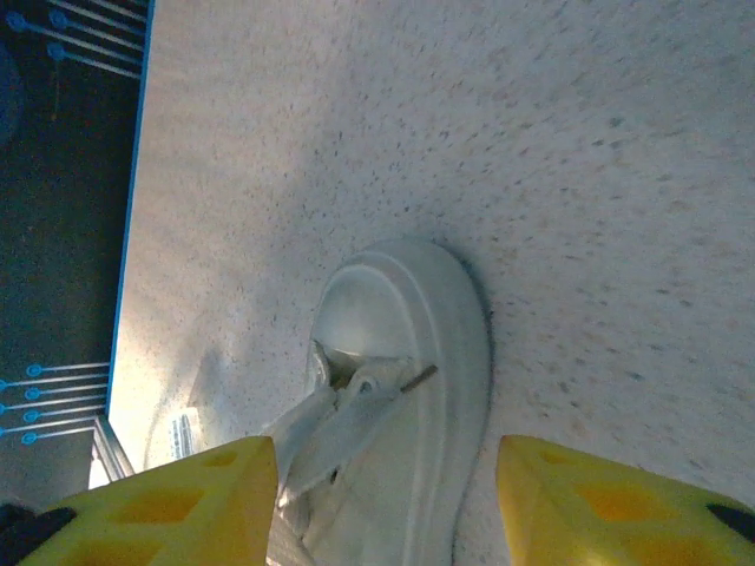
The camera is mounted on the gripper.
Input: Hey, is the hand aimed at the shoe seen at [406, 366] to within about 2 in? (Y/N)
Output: Y
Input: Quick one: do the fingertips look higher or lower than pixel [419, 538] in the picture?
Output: The fingertips are higher in the picture.
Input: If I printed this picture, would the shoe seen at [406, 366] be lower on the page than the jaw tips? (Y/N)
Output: N.
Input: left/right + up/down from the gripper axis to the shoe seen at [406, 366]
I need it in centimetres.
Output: It's 0.9 cm right and 3.9 cm down.
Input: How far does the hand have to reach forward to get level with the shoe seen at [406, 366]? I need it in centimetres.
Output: The shoe seen at [406, 366]: 8.6 cm.
